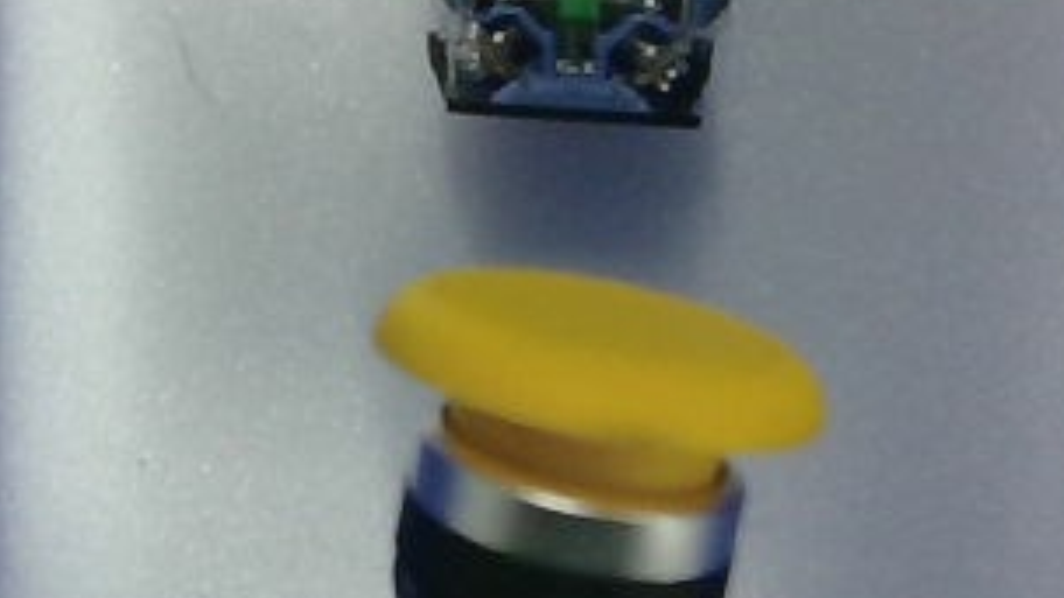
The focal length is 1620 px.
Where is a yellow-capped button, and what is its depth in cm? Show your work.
Location: (642, 386)
Edge pixels: (375, 332), (803, 439)
Size in pixels = √((803 - 375)² + (439 - 332)²) = 441 px
Real size ≈ 4.0 cm
Depth = focal length · real size / size in pixels = 1620 · 4.0 / 441 = 14.7 cm
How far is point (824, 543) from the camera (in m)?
0.236
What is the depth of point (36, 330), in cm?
23.7
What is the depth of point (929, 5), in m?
0.228
